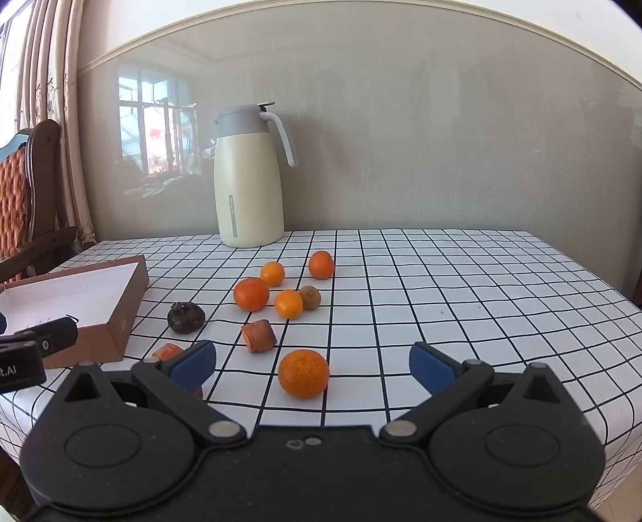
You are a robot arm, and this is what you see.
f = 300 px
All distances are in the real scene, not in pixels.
How long would a straight line from pixel (157, 90) to pixel (161, 331) be? about 61.2 cm
How far is pixel (389, 306) located from pixel (139, 373)? about 29.8 cm
Could you estimate how far pixel (389, 306) is from the camera? about 33.8 cm
What's the depth to pixel (441, 202)? about 61.0 cm
Which of these is closer to the viewer: pixel (519, 255) or pixel (161, 331)? pixel (161, 331)
